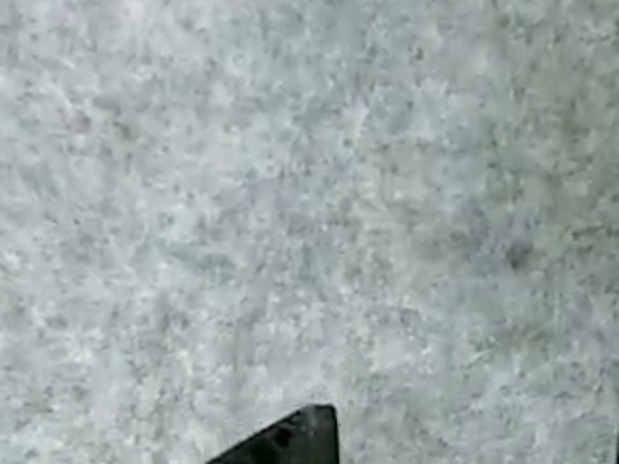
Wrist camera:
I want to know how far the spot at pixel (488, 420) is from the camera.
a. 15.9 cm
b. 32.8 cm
a
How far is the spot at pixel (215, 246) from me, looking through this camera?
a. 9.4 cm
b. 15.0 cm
b
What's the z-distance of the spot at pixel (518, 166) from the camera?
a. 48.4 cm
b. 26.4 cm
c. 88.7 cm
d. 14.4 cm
d
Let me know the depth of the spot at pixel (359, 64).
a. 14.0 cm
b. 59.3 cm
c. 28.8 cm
a
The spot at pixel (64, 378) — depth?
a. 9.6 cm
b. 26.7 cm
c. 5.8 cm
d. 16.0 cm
d
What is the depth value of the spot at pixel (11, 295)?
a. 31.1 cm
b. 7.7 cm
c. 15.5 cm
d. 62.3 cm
c
